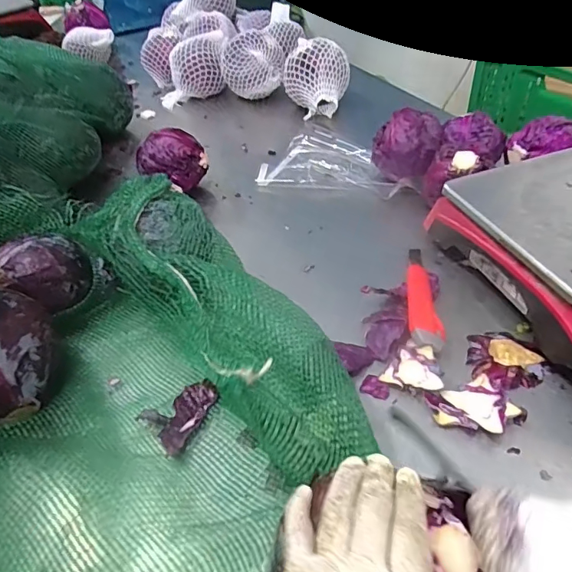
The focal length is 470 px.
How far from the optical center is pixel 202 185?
811mm

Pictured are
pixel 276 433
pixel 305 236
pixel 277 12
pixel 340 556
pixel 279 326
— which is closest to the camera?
pixel 340 556

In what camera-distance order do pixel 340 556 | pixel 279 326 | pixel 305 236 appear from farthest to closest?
pixel 305 236 → pixel 279 326 → pixel 340 556

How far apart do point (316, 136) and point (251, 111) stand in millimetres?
259

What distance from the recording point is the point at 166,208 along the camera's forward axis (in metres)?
0.558

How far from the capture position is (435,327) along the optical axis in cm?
51.2

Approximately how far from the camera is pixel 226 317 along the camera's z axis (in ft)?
1.426

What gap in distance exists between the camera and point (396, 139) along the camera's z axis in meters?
0.695

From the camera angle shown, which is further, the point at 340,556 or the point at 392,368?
the point at 392,368

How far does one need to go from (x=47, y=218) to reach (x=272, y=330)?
352 mm

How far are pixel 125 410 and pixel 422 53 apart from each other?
6.825ft

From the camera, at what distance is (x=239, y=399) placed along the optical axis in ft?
1.228

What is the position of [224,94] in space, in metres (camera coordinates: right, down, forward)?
(-0.147, -0.456, 1.126)

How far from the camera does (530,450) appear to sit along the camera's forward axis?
426 mm

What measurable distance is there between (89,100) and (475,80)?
3.639 ft

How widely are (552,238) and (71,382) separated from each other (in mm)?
525

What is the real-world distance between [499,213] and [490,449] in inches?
9.74

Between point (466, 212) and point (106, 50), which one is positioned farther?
point (106, 50)

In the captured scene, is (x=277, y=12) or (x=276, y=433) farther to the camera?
(x=277, y=12)

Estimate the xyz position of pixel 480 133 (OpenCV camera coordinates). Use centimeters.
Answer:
(28.7, -22.5, 70.0)

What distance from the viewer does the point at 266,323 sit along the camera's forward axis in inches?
16.72

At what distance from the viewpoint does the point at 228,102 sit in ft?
3.607

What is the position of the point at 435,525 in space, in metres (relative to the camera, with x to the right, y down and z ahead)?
(0.084, 0.135, 0.267)
